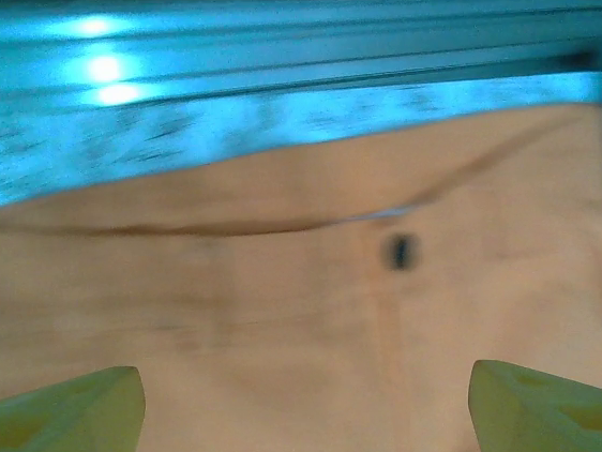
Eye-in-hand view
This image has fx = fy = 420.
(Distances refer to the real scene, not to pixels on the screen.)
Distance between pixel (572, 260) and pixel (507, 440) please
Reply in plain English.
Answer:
Between pixel (572, 260) and pixel (507, 440), the distance is 10.4 inches.
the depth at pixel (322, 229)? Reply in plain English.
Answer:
The range from the camera to pixel (322, 229) is 8.5 inches.
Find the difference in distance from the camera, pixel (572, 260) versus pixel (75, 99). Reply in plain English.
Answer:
The depth gap between pixel (75, 99) and the farther pixel (572, 260) is 4.3 inches.
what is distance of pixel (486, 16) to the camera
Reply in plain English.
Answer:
Measured from the camera, pixel (486, 16) is 11.3 inches away.
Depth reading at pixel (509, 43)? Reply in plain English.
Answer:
The distance from the camera to pixel (509, 43) is 11.3 inches.
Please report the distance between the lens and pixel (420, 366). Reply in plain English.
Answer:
The estimated depth of pixel (420, 366) from the camera is 9.9 inches.
